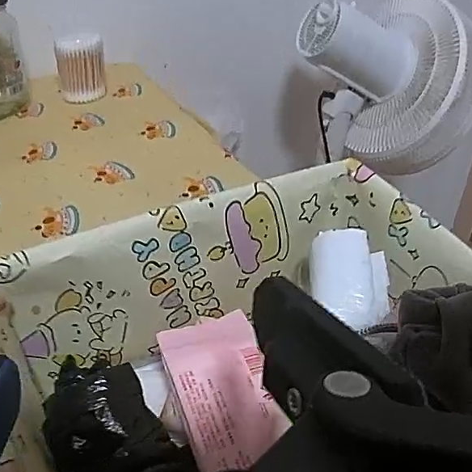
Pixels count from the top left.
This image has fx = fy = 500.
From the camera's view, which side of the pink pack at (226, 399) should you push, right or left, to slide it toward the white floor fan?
left
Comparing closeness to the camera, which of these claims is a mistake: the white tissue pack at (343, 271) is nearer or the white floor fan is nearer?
the white floor fan is nearer
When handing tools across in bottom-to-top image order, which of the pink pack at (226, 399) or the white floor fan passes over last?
the white floor fan
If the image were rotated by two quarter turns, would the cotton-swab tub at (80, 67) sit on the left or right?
right
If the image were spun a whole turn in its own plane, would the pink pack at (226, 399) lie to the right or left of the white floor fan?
left
